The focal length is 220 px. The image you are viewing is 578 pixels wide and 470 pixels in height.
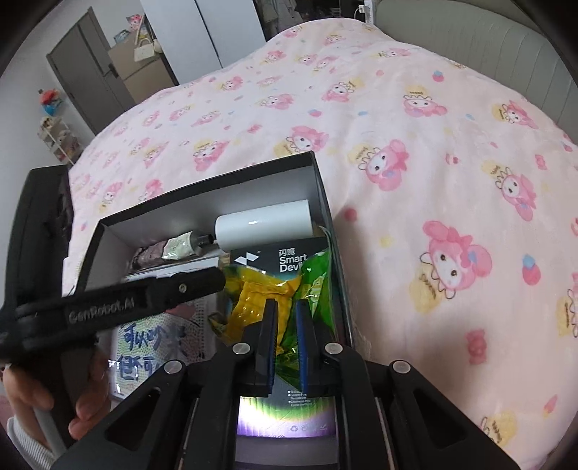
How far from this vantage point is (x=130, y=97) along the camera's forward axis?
1.583m

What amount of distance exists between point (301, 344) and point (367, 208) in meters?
0.196

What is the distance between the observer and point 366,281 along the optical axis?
0.670 feet

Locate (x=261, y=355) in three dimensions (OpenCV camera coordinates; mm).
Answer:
(-9, 39, 75)

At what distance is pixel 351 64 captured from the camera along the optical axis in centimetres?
37.5

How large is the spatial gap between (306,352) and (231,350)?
29mm

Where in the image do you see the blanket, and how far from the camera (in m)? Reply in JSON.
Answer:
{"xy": [415, 152], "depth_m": 0.236}

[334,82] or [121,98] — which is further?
[121,98]

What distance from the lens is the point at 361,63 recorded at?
1.179 ft

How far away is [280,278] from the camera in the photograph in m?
0.202

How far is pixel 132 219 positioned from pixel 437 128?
0.440 m

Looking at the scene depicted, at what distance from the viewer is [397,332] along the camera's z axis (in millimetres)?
170

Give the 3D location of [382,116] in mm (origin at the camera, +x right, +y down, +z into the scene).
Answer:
(157, -213, 294)

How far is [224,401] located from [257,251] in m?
0.173

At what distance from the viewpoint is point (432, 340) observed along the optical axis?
0.150m

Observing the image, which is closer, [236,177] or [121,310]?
[121,310]

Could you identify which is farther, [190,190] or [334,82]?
[334,82]

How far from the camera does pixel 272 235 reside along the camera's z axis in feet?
0.719
